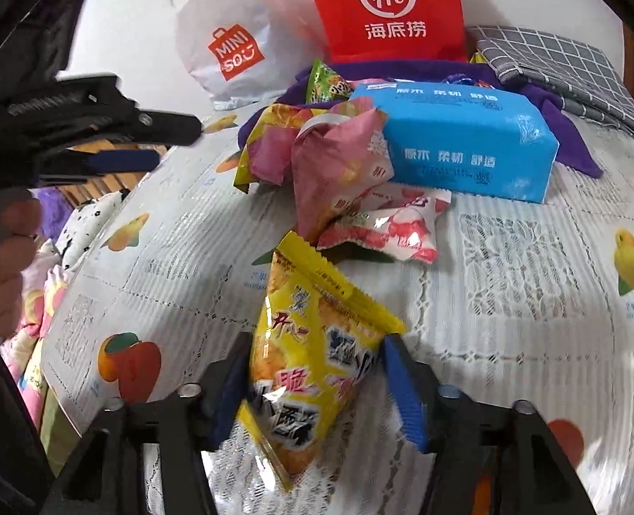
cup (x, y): Cup not found.
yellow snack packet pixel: (309, 366)
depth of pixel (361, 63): 35.0 cm.
